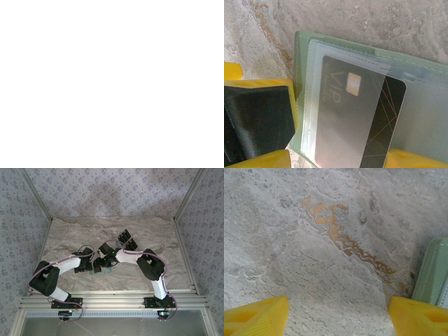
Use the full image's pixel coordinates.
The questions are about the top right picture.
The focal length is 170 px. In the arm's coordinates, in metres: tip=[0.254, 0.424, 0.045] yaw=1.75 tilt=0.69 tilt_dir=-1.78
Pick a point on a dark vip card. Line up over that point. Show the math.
Dark vip card: at (389, 105)
Spot straight below the gripper: (356, 141)
Offset right in the picture ~ 0.021 m
Offset up in the picture ~ 0.028 m
Picture right, in the arm's axes = (cos(yaw), sin(yaw)) = (cos(1.75), sin(1.75)) = (-0.178, 0.984)
Picture up, in the arm's axes = (-sin(yaw), cos(yaw)) = (-0.984, -0.178)
Move = offset right * picture right + offset up * picture up = 0.021 * (-0.178, 0.984) + 0.028 * (-0.984, -0.178) = (-0.031, 0.016) m
Target = tip + move = (0.254, 0.424) + (-0.031, 0.016) = (0.223, 0.440) m
Distance to move = sqrt((-0.031)**2 + 0.016**2) = 0.035 m
Lined up before the move (within 0.02 m)? 0.035 >= 0.02, so no
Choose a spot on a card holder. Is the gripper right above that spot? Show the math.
Card holder: at (337, 43)
Spot straight below the gripper: (356, 141)
Offset right in the picture ~ -0.014 m
Offset up in the picture ~ 0.062 m
Picture right, in the arm's axes = (cos(yaw), sin(yaw)) = (cos(1.75), sin(1.75)) = (-0.178, 0.984)
Picture up, in the arm's axes = (-sin(yaw), cos(yaw)) = (-0.984, -0.178)
Move = offset right * picture right + offset up * picture up = -0.014 * (-0.178, 0.984) + 0.062 * (-0.984, -0.178) = (-0.059, -0.025) m
Target = tip + move = (0.254, 0.424) + (-0.059, -0.025) = (0.195, 0.399) m
Distance to move = sqrt((-0.059)**2 + (-0.025)**2) = 0.064 m
Lined up (within 0.02 m)? 0.064 >= 0.02, so no
